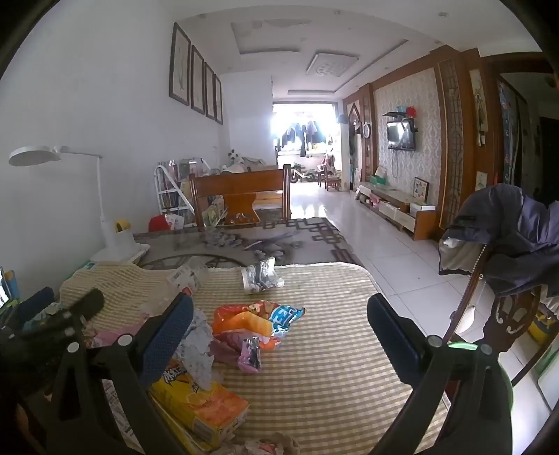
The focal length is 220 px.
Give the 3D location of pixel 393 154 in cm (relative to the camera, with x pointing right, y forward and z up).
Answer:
(193.3, 311.9, 138.9)

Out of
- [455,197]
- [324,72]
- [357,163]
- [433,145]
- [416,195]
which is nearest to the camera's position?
[455,197]

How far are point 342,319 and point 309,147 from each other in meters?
5.275

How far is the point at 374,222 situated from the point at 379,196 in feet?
1.856

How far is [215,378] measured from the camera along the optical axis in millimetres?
235

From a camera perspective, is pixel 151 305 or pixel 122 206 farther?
pixel 122 206

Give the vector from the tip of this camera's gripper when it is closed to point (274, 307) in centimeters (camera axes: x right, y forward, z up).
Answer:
(-0.9, 16.2, -6.4)

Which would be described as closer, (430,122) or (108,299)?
(108,299)

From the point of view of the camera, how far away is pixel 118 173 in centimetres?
76.8

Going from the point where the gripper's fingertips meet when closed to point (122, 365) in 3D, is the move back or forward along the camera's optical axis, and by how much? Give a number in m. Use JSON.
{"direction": "back", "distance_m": 0.082}

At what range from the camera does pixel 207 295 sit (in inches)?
16.20

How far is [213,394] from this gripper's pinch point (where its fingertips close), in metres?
0.146

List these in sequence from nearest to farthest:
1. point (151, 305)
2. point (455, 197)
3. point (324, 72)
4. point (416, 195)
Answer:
point (151, 305) < point (455, 197) < point (416, 195) < point (324, 72)

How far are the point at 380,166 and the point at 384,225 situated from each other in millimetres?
1502

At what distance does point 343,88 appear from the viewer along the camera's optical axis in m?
3.783

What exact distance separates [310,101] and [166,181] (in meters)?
4.804

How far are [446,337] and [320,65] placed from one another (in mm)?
3809

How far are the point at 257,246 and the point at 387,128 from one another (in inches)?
142.37

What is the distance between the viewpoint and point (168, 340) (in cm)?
7.5

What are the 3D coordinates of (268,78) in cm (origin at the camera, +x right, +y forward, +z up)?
(-19.8, 296.8, 269.7)

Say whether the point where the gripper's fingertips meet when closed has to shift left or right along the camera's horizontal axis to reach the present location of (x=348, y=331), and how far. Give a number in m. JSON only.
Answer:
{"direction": "right", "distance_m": 0.108}

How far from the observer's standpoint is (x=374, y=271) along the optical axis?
5.883 ft

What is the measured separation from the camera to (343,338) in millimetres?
293

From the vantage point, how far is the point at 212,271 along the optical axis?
502mm

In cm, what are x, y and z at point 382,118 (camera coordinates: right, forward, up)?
(187.3, 320.1, 214.8)

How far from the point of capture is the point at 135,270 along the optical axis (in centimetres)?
48.4

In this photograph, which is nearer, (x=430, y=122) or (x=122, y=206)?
(x=122, y=206)
